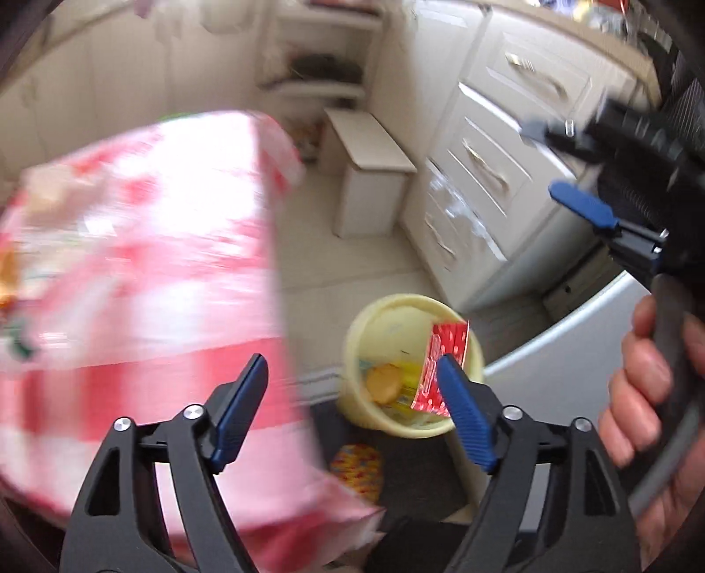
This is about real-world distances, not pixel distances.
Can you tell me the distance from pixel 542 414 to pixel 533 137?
34.6 cm

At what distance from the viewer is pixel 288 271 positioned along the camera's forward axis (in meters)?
0.708

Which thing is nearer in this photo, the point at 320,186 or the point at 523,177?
the point at 523,177

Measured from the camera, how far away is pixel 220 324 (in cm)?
16.8

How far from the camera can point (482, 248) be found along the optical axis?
1.694 ft

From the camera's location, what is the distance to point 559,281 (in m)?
0.788

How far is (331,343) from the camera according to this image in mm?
626

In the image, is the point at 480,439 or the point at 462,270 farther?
the point at 462,270

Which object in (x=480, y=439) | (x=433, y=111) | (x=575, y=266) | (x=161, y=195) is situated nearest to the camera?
(x=480, y=439)

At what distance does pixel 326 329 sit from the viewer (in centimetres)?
64.3

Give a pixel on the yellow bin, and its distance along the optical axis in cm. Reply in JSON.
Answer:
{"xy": [375, 321], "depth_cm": 43.1}

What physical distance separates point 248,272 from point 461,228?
1.668 ft

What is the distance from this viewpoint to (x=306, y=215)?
2.728ft

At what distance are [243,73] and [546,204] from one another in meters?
1.088

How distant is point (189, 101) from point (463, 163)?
1039mm

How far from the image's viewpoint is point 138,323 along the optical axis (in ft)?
0.503

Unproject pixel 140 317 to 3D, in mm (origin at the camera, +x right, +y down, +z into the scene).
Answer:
(-156, 23, 156)

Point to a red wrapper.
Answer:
[432,370]

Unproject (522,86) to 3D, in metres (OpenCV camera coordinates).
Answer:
(0.305, -0.355, 0.308)
